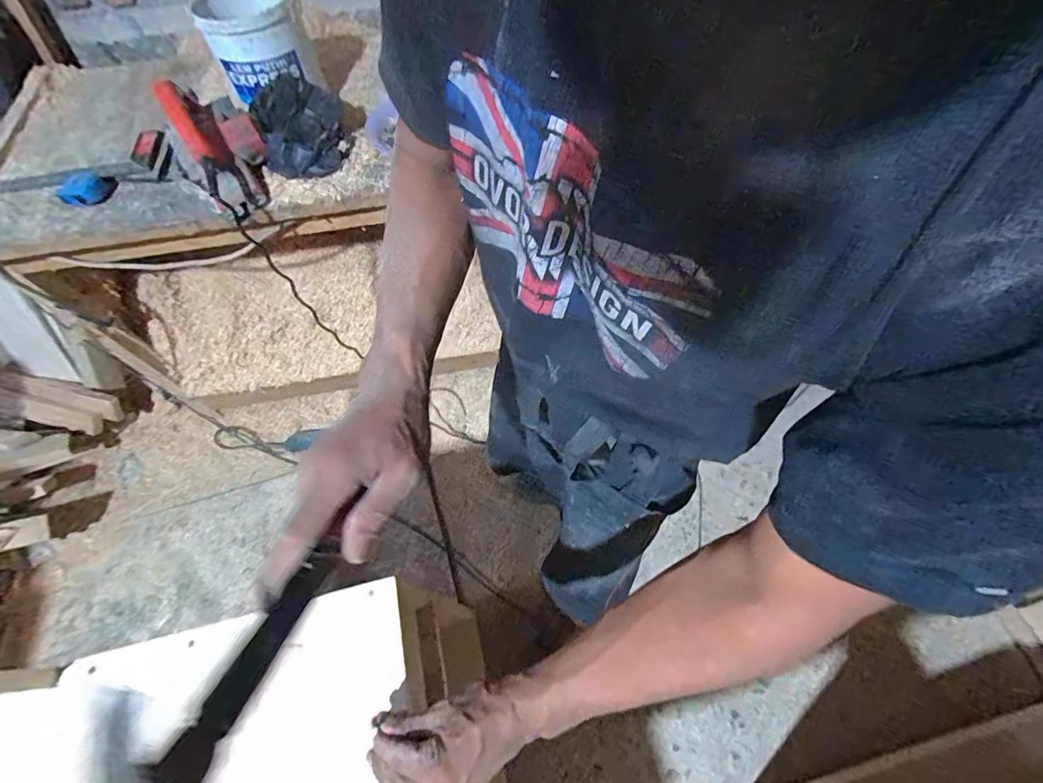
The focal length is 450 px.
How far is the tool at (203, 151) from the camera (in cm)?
76.2
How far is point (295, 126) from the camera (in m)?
0.785
